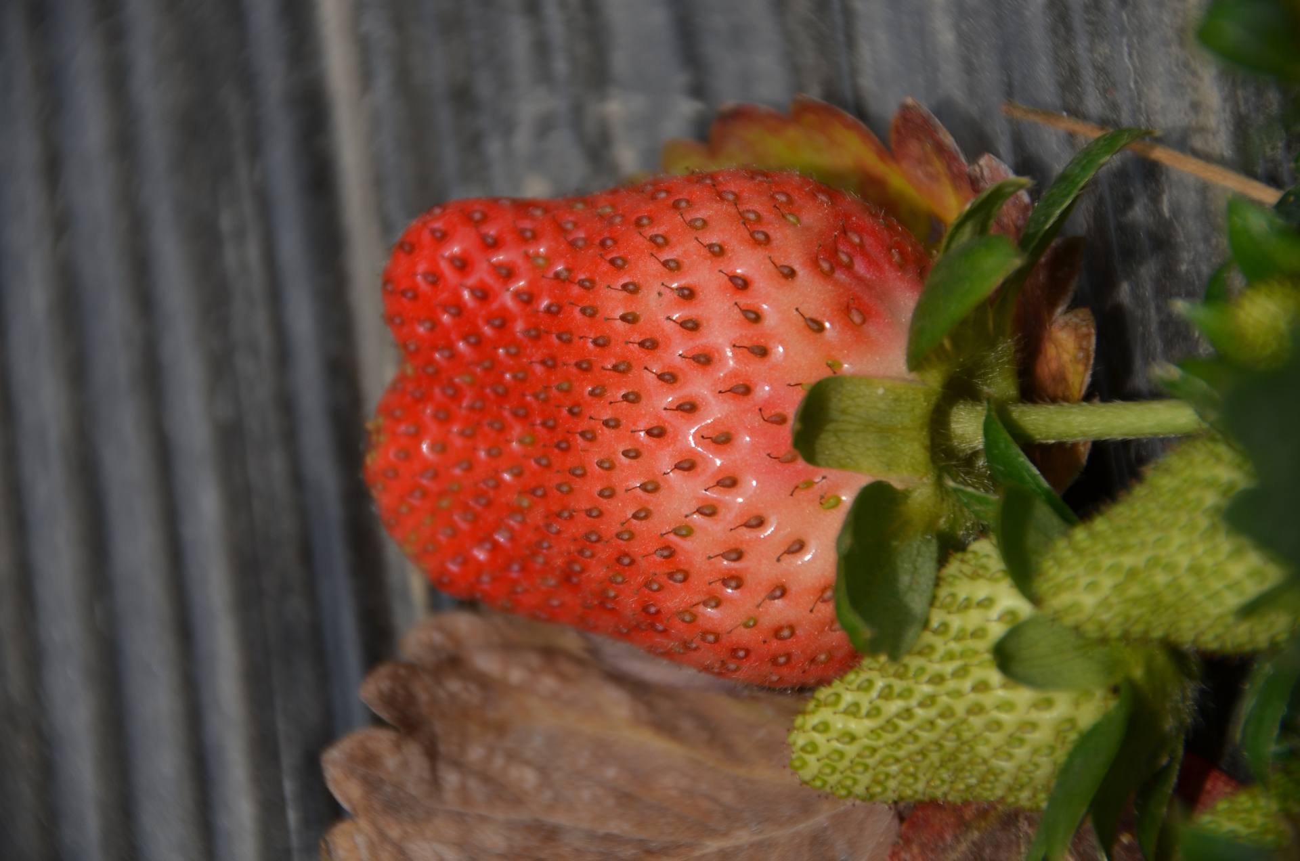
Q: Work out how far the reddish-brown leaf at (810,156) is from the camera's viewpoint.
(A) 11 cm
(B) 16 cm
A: B
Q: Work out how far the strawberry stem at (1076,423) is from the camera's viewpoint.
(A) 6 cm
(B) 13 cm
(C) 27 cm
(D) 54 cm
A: B
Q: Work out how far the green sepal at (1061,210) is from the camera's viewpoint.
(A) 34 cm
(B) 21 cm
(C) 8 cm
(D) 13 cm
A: D
